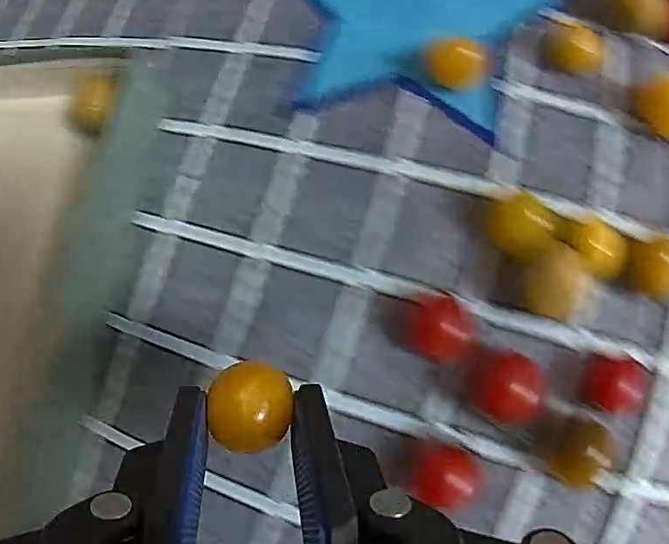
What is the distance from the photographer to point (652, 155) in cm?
17.6

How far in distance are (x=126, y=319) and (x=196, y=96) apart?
10.0 centimetres

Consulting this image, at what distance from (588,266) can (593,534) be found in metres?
0.090

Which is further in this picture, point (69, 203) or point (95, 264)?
point (69, 203)

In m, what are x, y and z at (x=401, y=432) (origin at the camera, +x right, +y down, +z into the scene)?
(0.024, 0.053, 0.174)

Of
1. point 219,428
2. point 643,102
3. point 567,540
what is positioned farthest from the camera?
point 643,102

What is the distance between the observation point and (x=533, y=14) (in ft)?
0.645

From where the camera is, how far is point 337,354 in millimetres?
183

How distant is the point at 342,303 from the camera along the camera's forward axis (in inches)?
7.34

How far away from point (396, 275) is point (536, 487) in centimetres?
8.9

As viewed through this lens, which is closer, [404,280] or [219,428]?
[219,428]

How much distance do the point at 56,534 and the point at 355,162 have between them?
6.43 inches

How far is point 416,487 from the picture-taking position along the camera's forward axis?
0.156 meters

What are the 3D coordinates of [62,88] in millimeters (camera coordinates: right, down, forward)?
(-129, -90, 224)

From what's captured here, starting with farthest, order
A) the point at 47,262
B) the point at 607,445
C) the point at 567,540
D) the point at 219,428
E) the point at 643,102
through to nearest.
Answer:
the point at 47,262 → the point at 643,102 → the point at 607,445 → the point at 219,428 → the point at 567,540

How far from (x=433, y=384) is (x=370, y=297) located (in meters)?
0.037

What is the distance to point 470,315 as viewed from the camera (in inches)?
6.98

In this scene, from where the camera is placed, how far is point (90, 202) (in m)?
0.174

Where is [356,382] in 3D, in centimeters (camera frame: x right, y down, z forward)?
(0.8, 3.7, 18.0)

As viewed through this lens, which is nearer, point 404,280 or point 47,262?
point 404,280

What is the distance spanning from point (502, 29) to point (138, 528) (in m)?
0.213

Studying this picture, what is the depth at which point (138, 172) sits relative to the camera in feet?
0.667

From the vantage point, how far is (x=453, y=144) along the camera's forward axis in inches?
7.53
